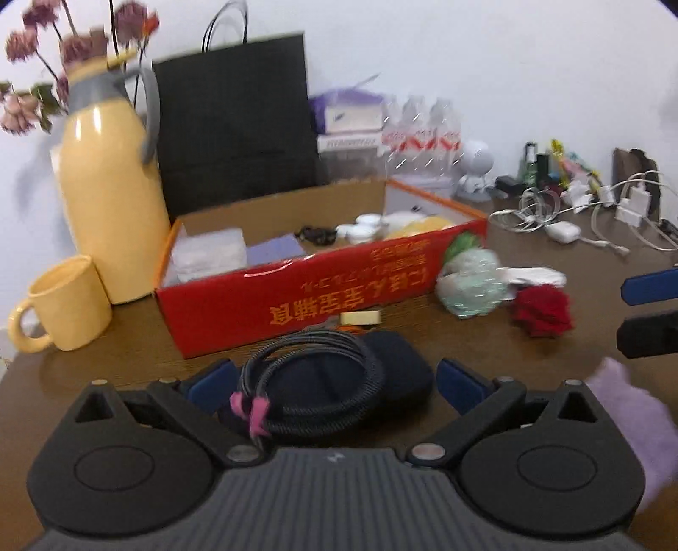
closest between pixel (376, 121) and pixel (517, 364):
pixel (517, 364)
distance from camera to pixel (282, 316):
259 millimetres
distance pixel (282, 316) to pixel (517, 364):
194 millimetres
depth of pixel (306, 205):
451 millimetres
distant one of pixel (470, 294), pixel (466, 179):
pixel (466, 179)
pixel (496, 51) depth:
516 millimetres
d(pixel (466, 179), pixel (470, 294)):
458 millimetres
